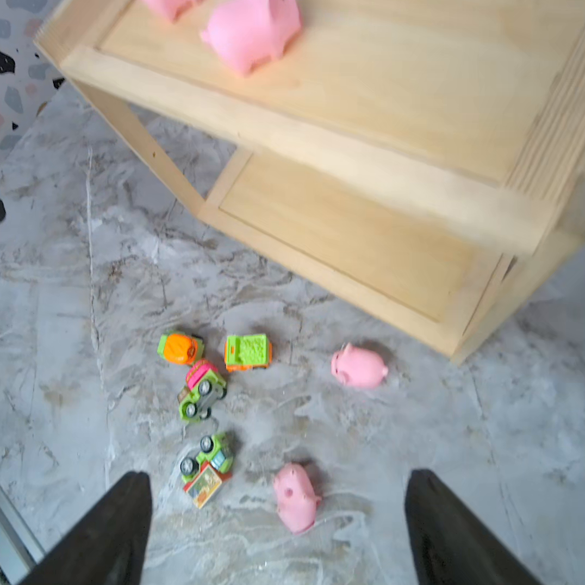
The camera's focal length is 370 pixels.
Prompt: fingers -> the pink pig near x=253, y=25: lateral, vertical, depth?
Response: left 1.4 cm, up 11.1 cm, forward 14.0 cm

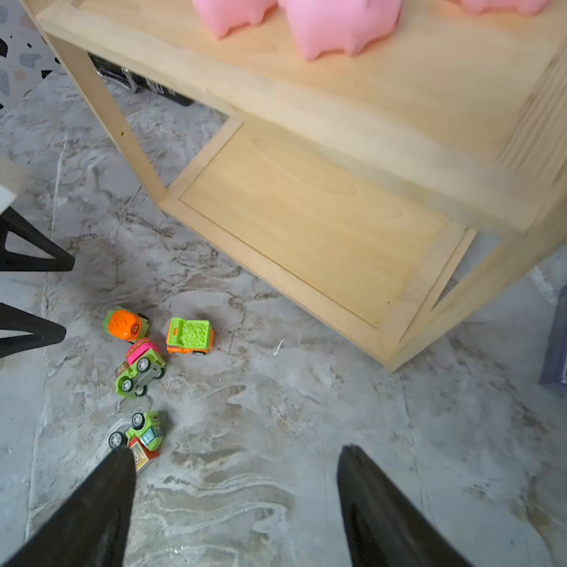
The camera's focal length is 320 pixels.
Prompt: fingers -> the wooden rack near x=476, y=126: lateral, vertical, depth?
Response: right 8.3 cm, up 8.3 cm, forward 6.0 cm

